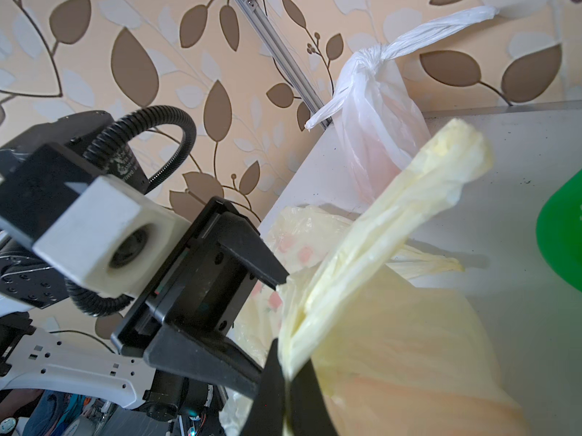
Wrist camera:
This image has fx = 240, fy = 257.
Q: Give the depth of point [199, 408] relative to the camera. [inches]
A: 20
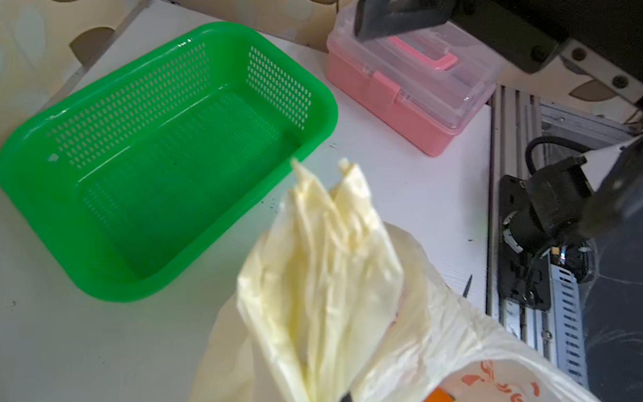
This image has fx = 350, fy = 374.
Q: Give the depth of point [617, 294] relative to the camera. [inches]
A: 20
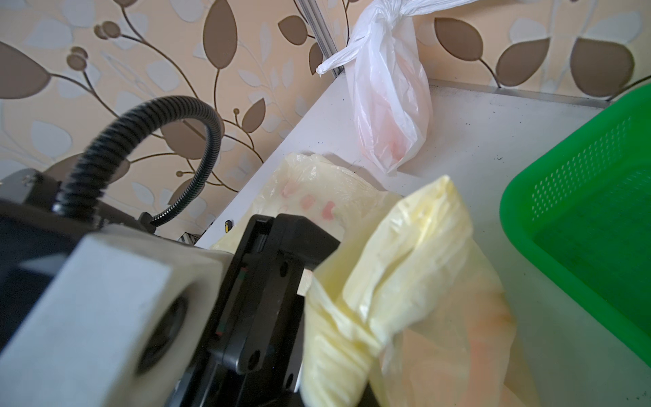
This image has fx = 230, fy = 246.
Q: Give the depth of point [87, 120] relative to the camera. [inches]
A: 20
